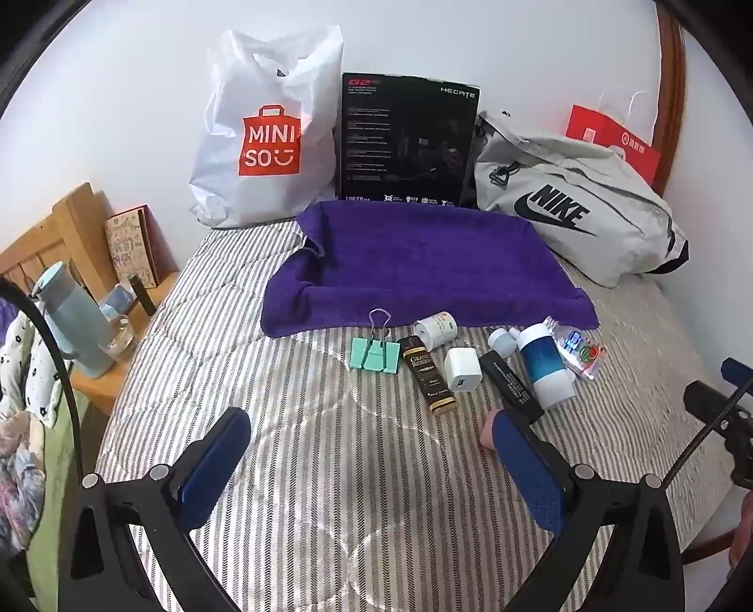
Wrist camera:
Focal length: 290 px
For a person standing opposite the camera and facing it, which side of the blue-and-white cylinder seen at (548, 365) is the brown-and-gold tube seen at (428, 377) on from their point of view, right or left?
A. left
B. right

B

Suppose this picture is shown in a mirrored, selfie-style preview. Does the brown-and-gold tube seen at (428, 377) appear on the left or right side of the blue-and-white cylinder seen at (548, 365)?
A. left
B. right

B

